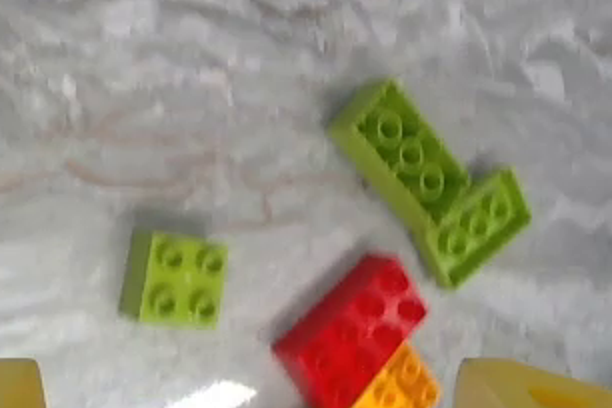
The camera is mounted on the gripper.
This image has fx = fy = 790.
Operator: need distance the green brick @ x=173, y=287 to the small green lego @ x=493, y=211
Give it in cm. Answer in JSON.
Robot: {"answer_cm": 17.0}
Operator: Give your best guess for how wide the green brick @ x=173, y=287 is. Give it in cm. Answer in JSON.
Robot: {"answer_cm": 3.4}
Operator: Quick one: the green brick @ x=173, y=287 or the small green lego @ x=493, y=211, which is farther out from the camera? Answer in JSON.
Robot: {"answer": "small green lego"}
